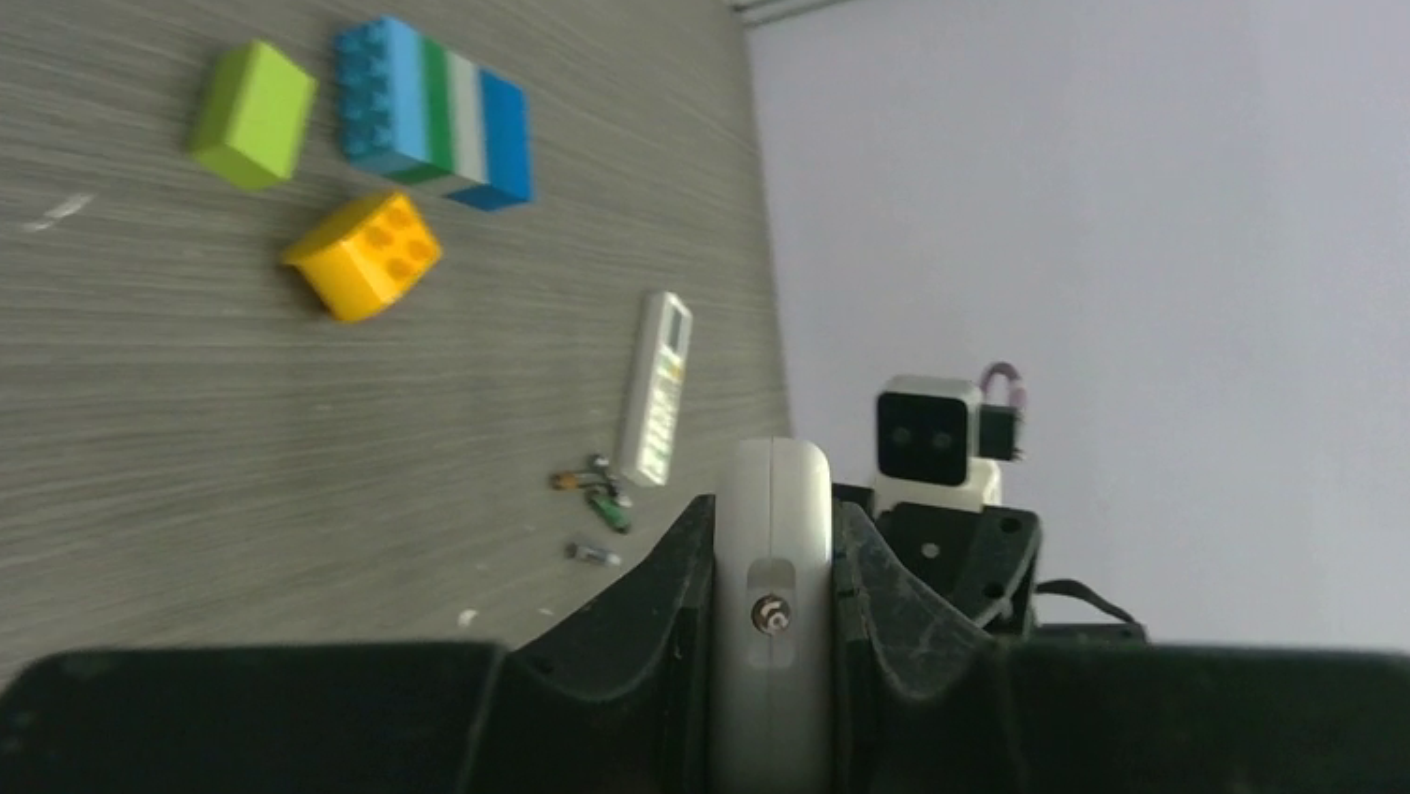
The light green block @ (x=246, y=139) and the white remote control @ (x=665, y=317): which one is nearer to the camera?
(1) the white remote control
(2) the light green block
2
Give me the width of the orange block @ (x=367, y=251), please.
(1) 1.3 inches
(2) 3.7 inches
(3) 6.5 inches
(4) 2.2 inches
4
What's the physical length of the light green block @ (x=246, y=139)?
(1) 3.4 inches
(2) 2.2 inches
2
